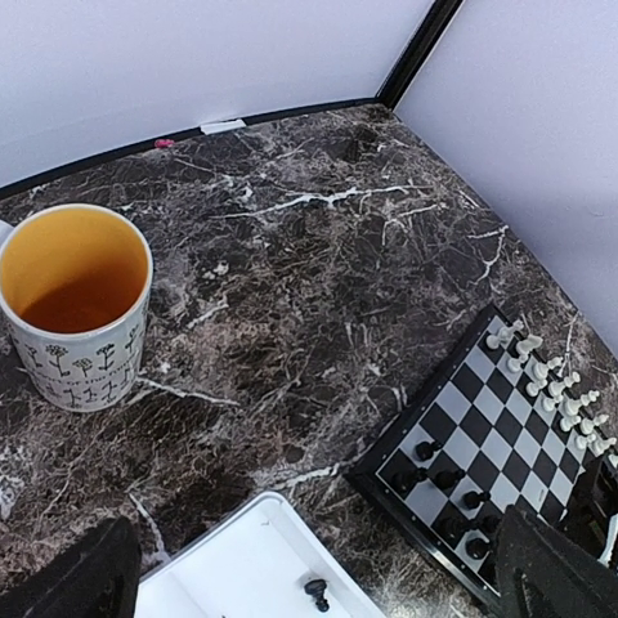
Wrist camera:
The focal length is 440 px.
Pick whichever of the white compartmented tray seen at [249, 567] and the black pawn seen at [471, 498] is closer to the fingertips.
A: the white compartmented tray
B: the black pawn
A

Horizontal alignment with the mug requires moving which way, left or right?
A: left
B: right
A

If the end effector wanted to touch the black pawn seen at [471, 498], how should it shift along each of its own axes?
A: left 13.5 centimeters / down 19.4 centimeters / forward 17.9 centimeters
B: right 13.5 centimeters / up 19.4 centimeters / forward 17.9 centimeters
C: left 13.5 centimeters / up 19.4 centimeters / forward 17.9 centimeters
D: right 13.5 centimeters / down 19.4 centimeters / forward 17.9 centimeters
D

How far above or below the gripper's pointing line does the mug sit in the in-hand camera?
up 0.4 centimeters

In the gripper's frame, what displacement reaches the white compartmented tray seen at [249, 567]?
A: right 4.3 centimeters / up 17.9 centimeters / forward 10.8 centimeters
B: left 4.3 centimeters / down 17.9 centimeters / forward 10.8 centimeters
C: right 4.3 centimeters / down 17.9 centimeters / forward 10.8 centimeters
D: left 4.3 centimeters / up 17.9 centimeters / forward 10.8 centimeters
B

